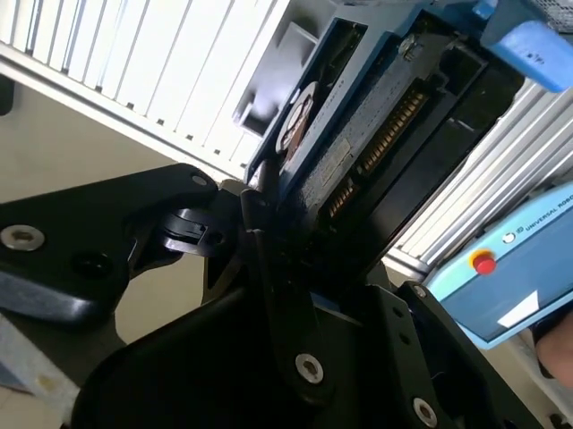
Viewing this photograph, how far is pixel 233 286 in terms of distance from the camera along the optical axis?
0.097 metres

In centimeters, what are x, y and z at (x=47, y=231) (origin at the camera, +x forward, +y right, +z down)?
(7.0, -4.7, 0.4)

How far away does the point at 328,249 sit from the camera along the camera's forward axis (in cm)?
11.0

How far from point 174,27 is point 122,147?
3.541ft

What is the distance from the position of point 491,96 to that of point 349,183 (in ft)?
0.137

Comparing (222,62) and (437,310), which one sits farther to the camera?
(222,62)

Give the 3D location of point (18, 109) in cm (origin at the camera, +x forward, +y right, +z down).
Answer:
(128.4, -97.6, -37.8)

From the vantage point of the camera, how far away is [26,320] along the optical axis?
0.201ft

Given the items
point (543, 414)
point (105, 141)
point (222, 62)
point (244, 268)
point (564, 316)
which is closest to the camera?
point (244, 268)

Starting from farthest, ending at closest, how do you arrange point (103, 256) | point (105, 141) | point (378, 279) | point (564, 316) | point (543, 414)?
point (543, 414), point (105, 141), point (564, 316), point (378, 279), point (103, 256)

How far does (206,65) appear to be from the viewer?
420mm

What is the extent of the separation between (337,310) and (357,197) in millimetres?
37

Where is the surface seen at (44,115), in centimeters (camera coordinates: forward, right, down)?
(129.3, -88.6, -35.8)

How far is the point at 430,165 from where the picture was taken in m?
0.095

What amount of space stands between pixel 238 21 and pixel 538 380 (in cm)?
110.7

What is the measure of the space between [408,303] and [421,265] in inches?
19.45

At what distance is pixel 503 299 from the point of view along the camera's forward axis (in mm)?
567

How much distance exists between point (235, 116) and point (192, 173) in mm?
353

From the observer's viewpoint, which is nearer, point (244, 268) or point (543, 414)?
point (244, 268)

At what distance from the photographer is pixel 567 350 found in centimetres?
69.2

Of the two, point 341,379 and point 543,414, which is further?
point 543,414

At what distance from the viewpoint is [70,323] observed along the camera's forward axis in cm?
6.3

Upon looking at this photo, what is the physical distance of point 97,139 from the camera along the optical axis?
4.392ft
